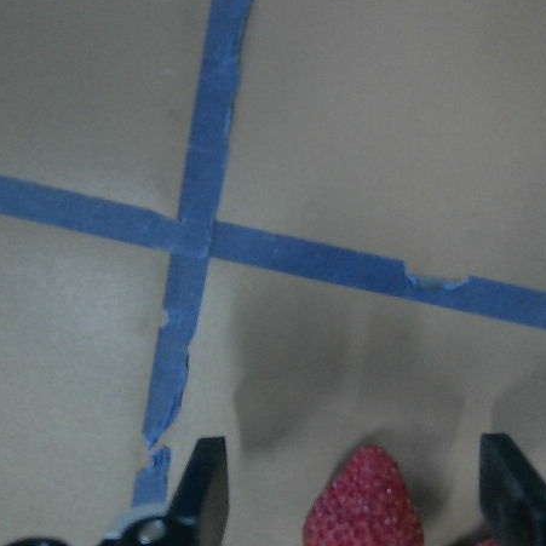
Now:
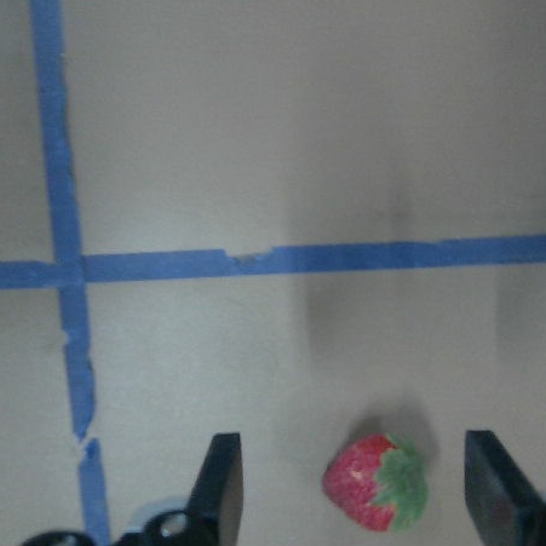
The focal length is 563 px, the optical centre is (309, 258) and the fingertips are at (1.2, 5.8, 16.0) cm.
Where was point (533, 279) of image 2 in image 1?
out of view
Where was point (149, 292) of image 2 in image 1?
[290, 290]
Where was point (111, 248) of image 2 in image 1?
[257, 221]
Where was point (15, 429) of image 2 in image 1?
[70, 412]
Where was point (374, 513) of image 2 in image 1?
out of view
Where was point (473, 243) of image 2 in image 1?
out of view
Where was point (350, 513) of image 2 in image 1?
out of view
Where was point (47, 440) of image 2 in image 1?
[109, 435]
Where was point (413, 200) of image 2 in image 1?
out of view
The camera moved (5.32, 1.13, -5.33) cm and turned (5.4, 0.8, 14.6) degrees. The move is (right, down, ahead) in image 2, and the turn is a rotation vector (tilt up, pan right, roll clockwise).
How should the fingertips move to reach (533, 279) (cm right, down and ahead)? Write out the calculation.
In image 1: out of view, so can't triangulate
Estimated depth ≈ 19.9 cm
Right of the camera = (x - centre x) · depth / focal length = (533 - 309) · 19.9 / 563 = 7.9 cm
Down from the camera = (y - centre y) · depth / focal length = (279 - 258) · 19.9 / 563 = 0.7 cm
From the fingertips = (right, down, depth) - fingertips = (7.9, 0.7, 19.9) - (1.2, 5.8, 16.0) = (6.7, -5.1, 3.9) cm
If I closed now, would that point be between the fingertips? no
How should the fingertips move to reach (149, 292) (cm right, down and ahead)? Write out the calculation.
In image 1: (290, 290)
Lens distortion: small
Without the rotation = (290, 290) rotated by (-5.4, -0.8, -14.6) degrees = (298, 348)
Shift in x = 298 - 149 = 149 px
Pixels from centre = 298 - 309 = -11 px
Depth = (focal length · move right - pixels from centre · move ahead) / shift = (563 · 5.32 - (-11) · (-5.33)) / 149 = (2995.16 - 58.63) / 149 = 2936.53 / 149 = 19.7 cm
Right of the camera = (x - centre x) · depth / focal length = (149 - 309) · 19.7 / 563 = -5.6 cm
Down from the camera = (y - centre y) · depth / focal length = (292 - 258) · 19.7 / 563 = 1.2 cm
From the fingertips = (right, down, depth) - fingertips = (-5.6, 1.2, 19.7) - (1.2, 5.8, 16.0) = (-6.8, -4.6, 3.7) cm
If I closed now, would that point be between the fingertips? no
